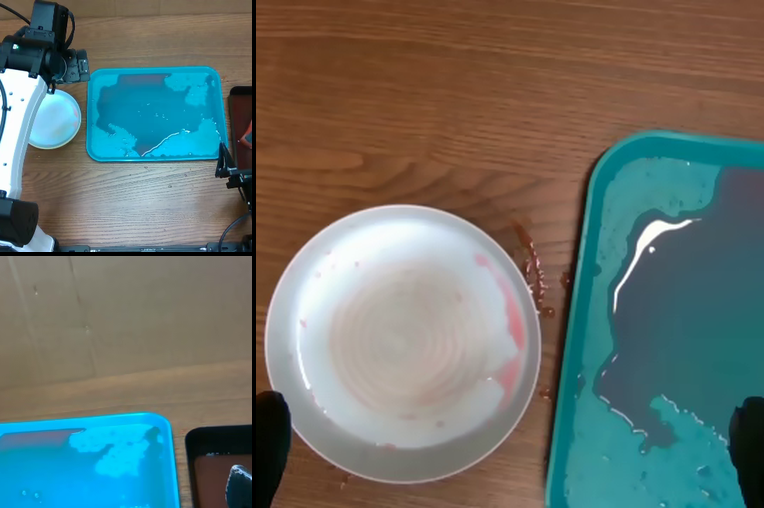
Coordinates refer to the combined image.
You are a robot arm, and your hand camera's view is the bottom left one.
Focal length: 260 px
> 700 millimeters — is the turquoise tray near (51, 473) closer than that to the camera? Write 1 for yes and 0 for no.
1
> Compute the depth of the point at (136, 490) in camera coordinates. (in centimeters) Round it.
31 centimeters.
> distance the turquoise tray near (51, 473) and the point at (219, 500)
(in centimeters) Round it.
22 centimeters.
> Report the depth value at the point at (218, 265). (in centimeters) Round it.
53 centimeters.
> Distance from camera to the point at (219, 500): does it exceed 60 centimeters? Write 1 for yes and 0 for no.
0
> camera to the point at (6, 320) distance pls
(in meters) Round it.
0.62 meters.
